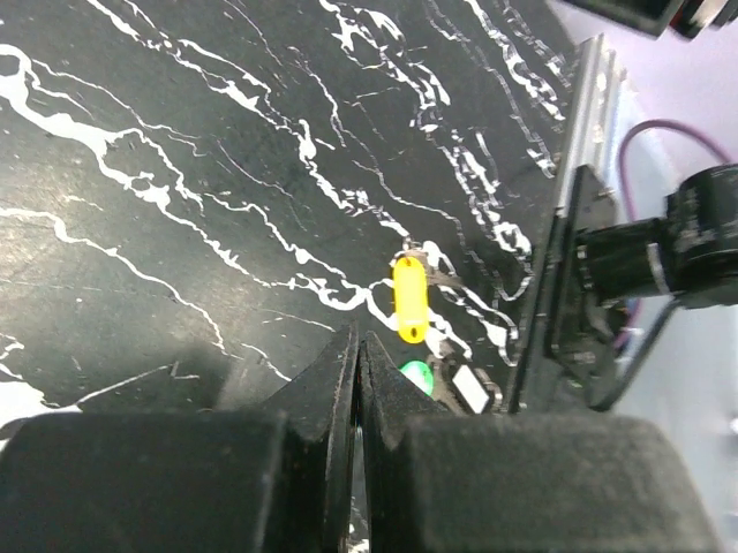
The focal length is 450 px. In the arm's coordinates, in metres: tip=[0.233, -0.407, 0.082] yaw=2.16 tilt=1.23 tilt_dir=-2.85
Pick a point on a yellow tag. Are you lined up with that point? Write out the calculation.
Yellow tag: at (408, 275)
Spot straight below the gripper: (264, 350)
Gap right in the image ≈ 0.082 m
Gap up in the image ≈ 0.046 m
Image right, in the arm's axes = (cos(yaw), sin(yaw)) = (cos(2.16), sin(2.16)) = (-0.556, 0.831)
Image up, in the arm's axes = (-sin(yaw), cos(yaw)) = (-0.831, -0.556)
Move = gap right · image right + gap up · image up = 0.082 · (-0.556, 0.831) + 0.046 · (-0.831, -0.556) = (-0.084, 0.043) m
Target = tip + move = (0.233, -0.407) + (-0.084, 0.043) = (0.149, -0.364) m
Distance to move = √((-0.084)² + 0.043²) = 0.094 m
Lined up (within 0.02 m)? 0.094 ≥ 0.02, so no
